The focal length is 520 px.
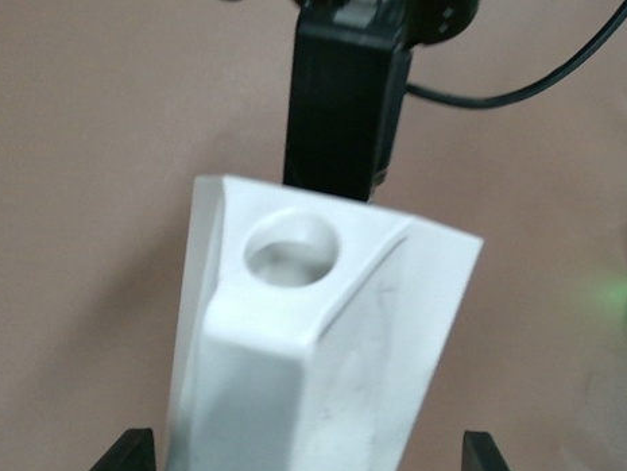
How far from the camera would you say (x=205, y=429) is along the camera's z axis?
0.436 ft

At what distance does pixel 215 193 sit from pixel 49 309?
41.7 centimetres

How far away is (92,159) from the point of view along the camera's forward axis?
0.534 m

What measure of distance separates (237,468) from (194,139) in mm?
474

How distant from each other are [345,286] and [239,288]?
26 mm

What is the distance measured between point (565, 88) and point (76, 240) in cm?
63.8

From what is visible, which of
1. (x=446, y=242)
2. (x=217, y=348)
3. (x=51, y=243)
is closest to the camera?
(x=217, y=348)

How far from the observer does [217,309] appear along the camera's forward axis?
0.125 metres

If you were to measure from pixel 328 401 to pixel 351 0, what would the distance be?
0.148m

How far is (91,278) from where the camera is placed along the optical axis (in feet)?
1.684

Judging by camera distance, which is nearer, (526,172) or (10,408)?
(10,408)

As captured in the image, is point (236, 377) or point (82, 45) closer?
point (236, 377)

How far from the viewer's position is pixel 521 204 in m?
0.658

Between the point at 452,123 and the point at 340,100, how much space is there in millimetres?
475

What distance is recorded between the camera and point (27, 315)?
0.492 m

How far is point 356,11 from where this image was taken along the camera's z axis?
199 millimetres

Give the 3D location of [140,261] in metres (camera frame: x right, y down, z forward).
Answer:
(-0.172, 0.026, 0.529)

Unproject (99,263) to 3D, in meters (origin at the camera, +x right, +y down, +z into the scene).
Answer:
(-0.208, 0.028, 0.518)

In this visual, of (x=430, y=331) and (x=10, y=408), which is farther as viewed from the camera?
(x=10, y=408)

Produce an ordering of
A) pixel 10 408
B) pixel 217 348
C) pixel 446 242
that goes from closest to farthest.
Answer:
pixel 217 348 < pixel 446 242 < pixel 10 408

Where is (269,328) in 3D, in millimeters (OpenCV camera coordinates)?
(-10, 22, 122)

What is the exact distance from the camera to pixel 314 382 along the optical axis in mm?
126

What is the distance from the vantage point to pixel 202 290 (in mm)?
135
